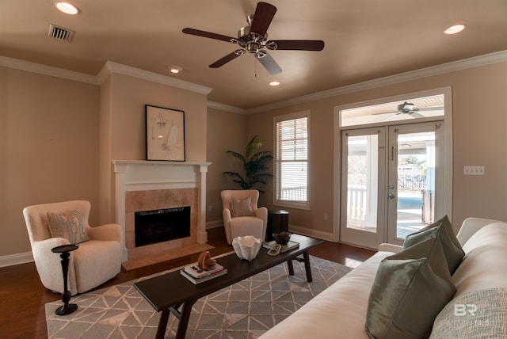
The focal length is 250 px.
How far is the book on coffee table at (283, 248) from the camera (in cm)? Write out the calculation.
Edge pixels: (262, 246), (299, 246)
Physical span ≈ 38.6 cm
Span in pixels = 299 - 262 = 37 px
Distance = focal length * physical span / span in pixels = 250 * 38.6 / 37 = 260.8 cm
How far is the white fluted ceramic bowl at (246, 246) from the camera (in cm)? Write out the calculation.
Edge pixels: (231, 244), (261, 244)
Physical span ≈ 27.1 cm
Span in pixels = 261 - 231 = 30 px
Distance = focal length * physical span / span in pixels = 250 * 27.1 / 30 = 225.8 cm
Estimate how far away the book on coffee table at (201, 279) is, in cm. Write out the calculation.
Edge pixels: (180, 273), (226, 273)
Physical span ≈ 35.5 cm
Span in pixels = 226 - 180 = 46 px
Distance = focal length * physical span / span in pixels = 250 * 35.5 / 46 = 192.9 cm
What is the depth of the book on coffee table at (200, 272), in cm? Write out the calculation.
Edge pixels: (182, 270), (224, 269)
Physical span ≈ 32.2 cm
Span in pixels = sqrt((224 - 182)^2 + (270 - 269)^2) = 42 px
Distance = focal length * physical span / span in pixels = 250 * 32.2 / 42 = 191.7 cm
